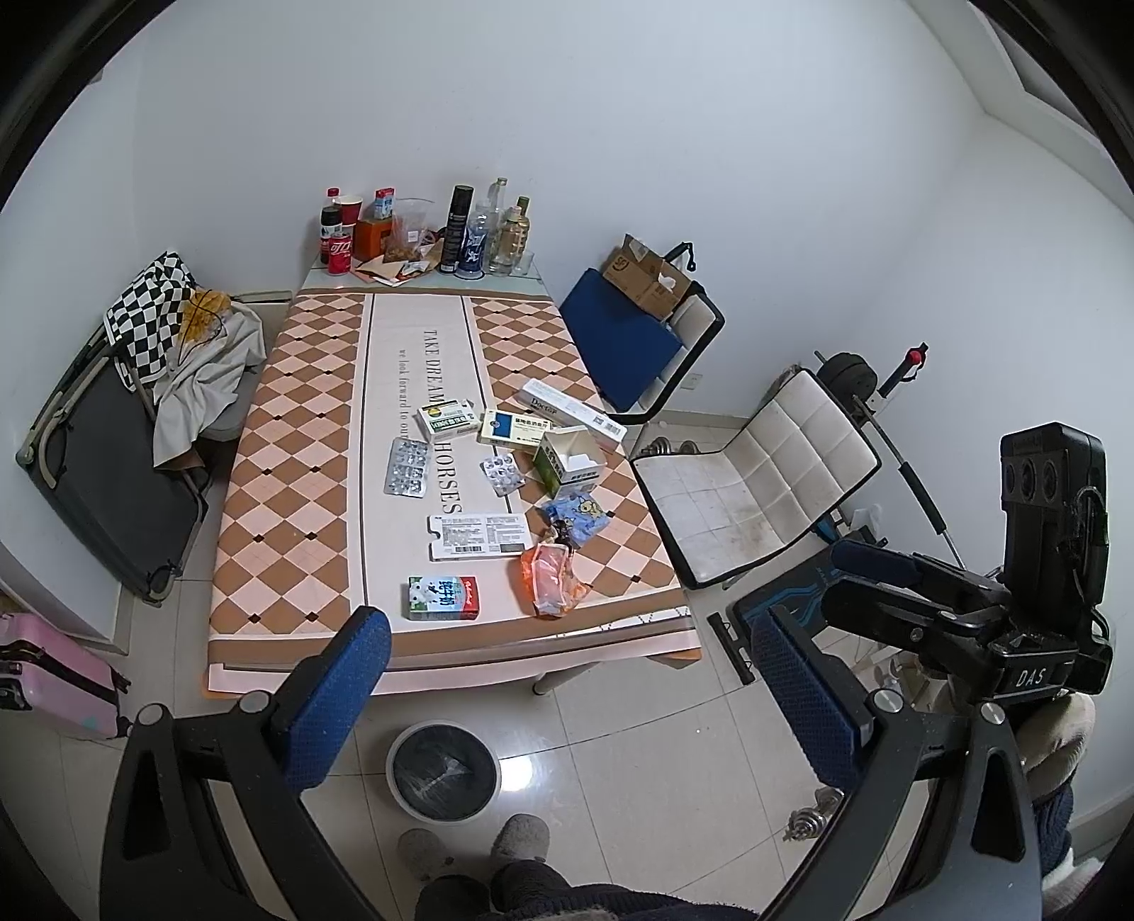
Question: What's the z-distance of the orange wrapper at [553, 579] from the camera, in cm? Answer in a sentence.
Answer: In camera coordinates, the orange wrapper at [553, 579] has a depth of 56.4 cm.

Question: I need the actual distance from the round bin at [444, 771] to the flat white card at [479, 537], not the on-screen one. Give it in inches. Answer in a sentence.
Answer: The straight-line distance between the round bin at [444, 771] and the flat white card at [479, 537] is 27.7 in.

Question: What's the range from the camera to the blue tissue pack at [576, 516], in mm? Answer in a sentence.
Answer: The blue tissue pack at [576, 516] is at a depth of 645 mm.

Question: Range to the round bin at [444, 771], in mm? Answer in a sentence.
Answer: Seen from the camera, the round bin at [444, 771] lies at a depth of 851 mm.

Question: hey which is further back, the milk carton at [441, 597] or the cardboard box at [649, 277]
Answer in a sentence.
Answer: For the milk carton at [441, 597] versus the cardboard box at [649, 277], the deeper object is the cardboard box.

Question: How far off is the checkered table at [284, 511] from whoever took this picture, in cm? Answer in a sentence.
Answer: The checkered table at [284, 511] has a depth from the camera of 51.0 cm.

